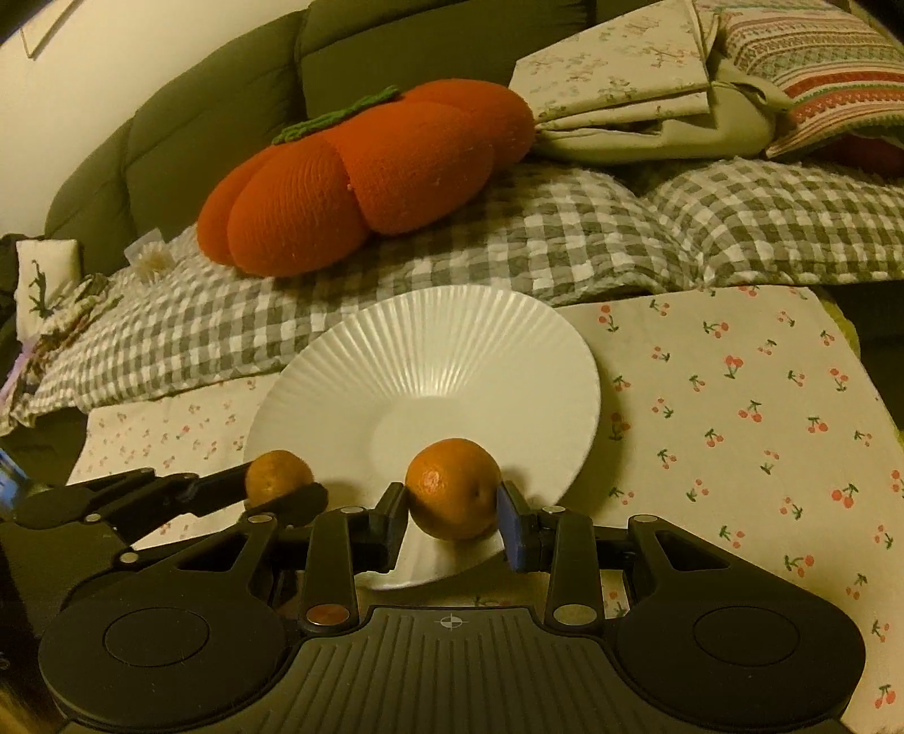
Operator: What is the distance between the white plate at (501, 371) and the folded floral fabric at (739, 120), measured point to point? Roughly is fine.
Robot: about 364 mm
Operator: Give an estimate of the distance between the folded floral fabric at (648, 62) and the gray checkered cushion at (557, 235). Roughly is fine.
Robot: about 264 mm
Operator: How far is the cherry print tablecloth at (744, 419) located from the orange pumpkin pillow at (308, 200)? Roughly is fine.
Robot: about 329 mm
